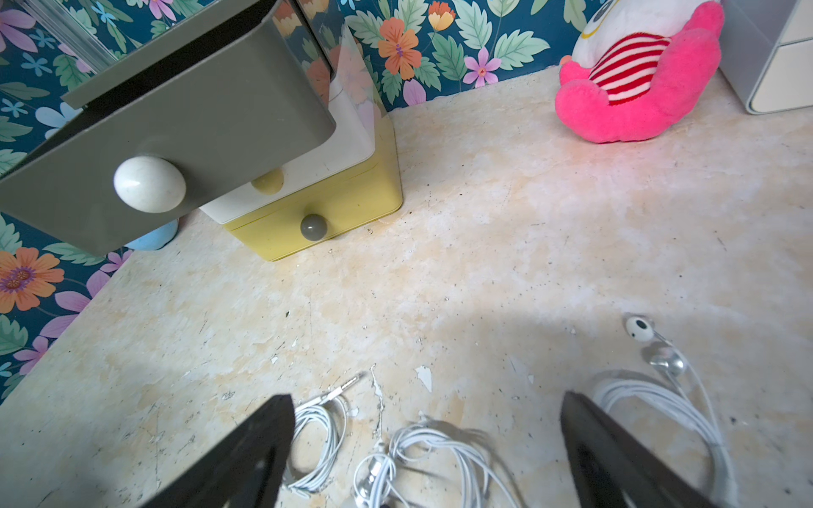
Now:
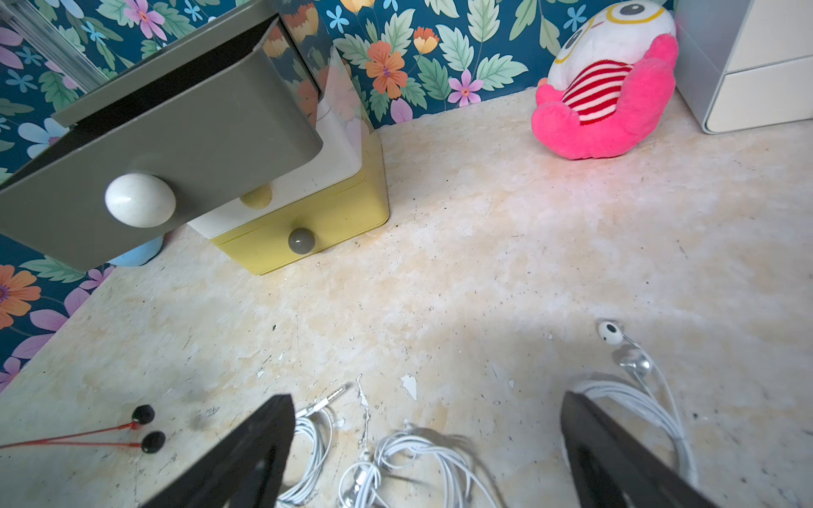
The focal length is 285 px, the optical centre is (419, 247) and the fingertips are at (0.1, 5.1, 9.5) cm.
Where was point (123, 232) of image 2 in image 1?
[132, 217]
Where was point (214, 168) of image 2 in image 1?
[224, 151]
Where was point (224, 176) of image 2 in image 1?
[234, 159]
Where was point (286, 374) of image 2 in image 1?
[300, 361]
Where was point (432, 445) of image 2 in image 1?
[448, 439]
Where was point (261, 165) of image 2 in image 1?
[271, 149]
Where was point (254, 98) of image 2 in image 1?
[264, 75]
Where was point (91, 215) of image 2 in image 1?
[100, 199]
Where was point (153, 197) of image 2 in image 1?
[163, 181]
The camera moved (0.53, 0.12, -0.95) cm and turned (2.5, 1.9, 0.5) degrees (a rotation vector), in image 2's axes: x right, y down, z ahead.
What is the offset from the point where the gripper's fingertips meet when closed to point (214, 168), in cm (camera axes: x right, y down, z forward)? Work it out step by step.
Match in image 1: (224, 151)
Lens distortion: small
Corrected for the turn = (224, 151) rotated by (-2.5, -1.9, -0.5) degrees = (212, 164)
Disparity in y = 164 - 168 = -4 px, too small to triangulate
Depth by eye ≈ 17.3 cm
Right of the camera ≈ -12.5 cm
Down from the camera ≈ -4.5 cm
From the fingertips = (right, down, depth) - fingertips = (-12.5, -4.5, 17.3) - (0.1, 5.1, 9.5) = (-12.6, -9.6, 7.8) cm
Between the fingers? no
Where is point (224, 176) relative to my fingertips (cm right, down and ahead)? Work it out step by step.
Match in image 1: (234, 159)
Lens distortion: small
Corrected for the turn = (234, 159) rotated by (-2.5, -1.9, -0.5) degrees = (222, 172)
Disparity in y = 172 - 176 = -4 px, too small to triangulate
Depth by eye ≈ 17.8 cm
Right of the camera ≈ -12.2 cm
Down from the camera ≈ -4.1 cm
From the fingertips = (right, down, depth) - fingertips = (-12.2, -4.1, 17.8) - (0.1, 5.1, 9.5) = (-12.3, -9.2, 8.3) cm
Between the fingers? no
